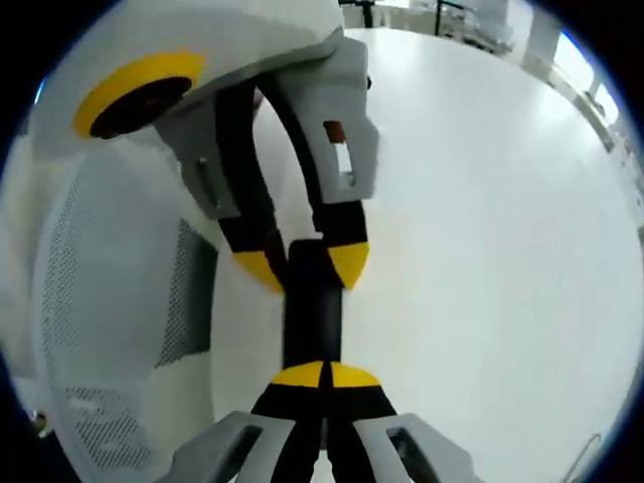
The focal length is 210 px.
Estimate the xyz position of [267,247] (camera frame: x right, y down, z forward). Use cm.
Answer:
(-3.1, -0.6, 11.6)

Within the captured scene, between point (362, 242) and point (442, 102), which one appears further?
point (442, 102)

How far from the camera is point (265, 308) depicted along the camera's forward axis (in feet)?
0.504

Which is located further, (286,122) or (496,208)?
(496,208)

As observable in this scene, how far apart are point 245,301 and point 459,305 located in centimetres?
16.3

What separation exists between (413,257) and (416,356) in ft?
0.236

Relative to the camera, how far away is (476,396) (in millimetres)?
107

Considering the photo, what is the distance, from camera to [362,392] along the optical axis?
72 mm

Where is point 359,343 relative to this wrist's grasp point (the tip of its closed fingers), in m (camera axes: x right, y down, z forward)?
(0.014, 0.004, 0.009)

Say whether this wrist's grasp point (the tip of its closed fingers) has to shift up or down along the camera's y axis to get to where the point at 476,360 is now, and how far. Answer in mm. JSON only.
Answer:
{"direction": "down", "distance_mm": 23}

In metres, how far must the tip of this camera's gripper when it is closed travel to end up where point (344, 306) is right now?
0.028

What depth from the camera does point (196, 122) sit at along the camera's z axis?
0.062 metres

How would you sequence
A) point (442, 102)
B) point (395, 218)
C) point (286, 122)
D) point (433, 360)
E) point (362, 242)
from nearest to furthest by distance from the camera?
point (286, 122), point (362, 242), point (433, 360), point (395, 218), point (442, 102)

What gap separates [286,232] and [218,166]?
91mm

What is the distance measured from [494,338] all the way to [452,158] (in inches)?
6.51

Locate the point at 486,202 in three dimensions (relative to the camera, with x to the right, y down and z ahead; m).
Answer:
(0.146, -0.049, 0.146)

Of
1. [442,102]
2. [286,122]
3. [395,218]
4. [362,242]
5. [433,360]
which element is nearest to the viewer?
[286,122]

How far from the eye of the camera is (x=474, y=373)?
11.4 centimetres

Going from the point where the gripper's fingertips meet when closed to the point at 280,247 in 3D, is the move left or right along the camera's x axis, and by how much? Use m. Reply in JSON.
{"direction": "left", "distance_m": 0.039}

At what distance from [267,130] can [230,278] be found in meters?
0.169

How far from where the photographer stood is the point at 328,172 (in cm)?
7.8

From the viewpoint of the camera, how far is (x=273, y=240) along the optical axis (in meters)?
0.123

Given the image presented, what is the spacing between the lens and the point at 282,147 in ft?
0.638

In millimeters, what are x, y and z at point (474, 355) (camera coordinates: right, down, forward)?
(113, 74, 118)

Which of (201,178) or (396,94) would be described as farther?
(396,94)

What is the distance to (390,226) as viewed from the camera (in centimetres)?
15.5

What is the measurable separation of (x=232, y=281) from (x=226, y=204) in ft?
0.286
